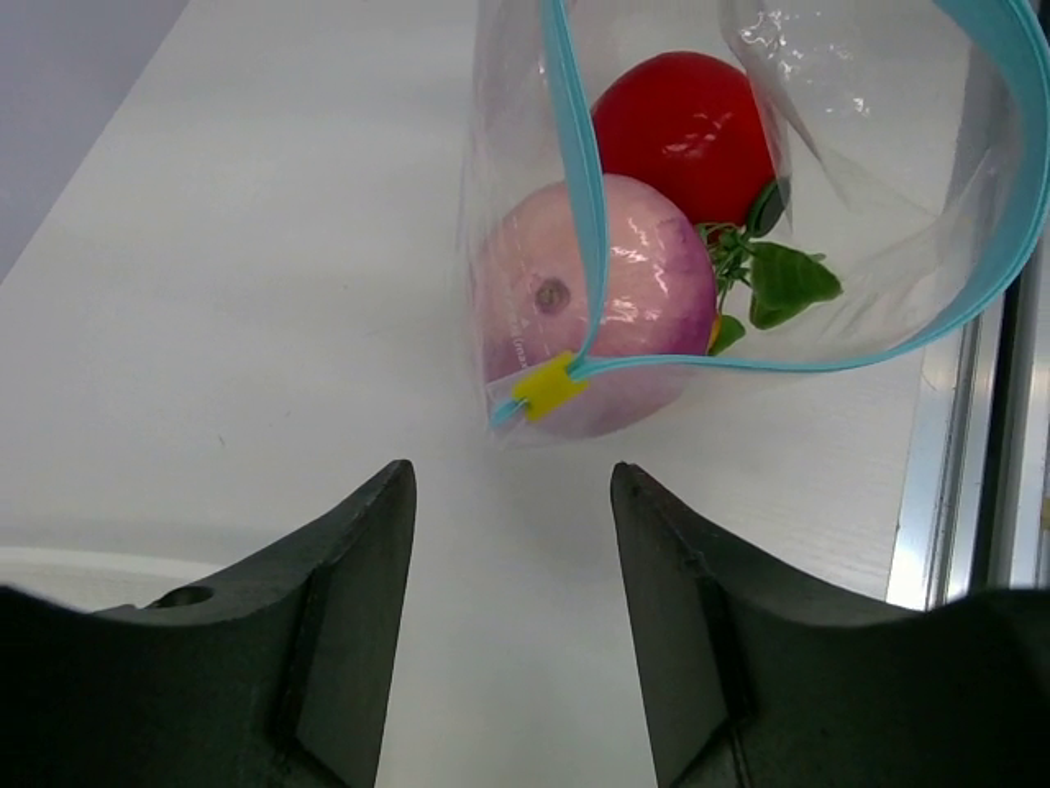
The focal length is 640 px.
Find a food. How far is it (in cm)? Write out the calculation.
Pixel: (680, 122)
Endpoints: (612, 85), (773, 180)
Size in pixels = √((773 − 612)² + (180 − 85)²) = 187 px
Real size ≈ 6.8 cm
Depth = focal length × real size ÷ size in pixels = 640 × 6.8 ÷ 187 = 23.3 cm
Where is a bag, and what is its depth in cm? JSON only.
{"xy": [742, 187], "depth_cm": 22.5}
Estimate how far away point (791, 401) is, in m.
0.33
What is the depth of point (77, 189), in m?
0.57
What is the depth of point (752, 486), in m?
0.32
